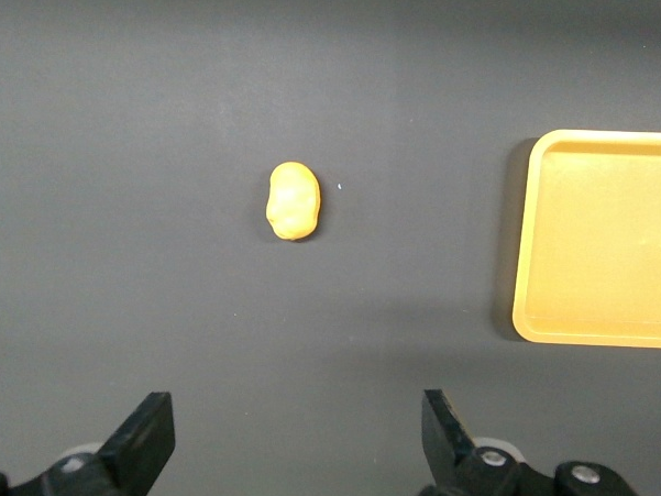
- Guess how far the surface at (349, 363) is from the lens. I need it in meters. Round it.
- about 0.58 metres
- If you measured straight from the surface at (349, 363) to the surface at (416, 355) with a ruler, what would you get, in meters? Round it.
- about 0.09 metres
- What's the depth of the surface at (382, 282) in this frame, in meters? Round it.
- about 0.56 metres
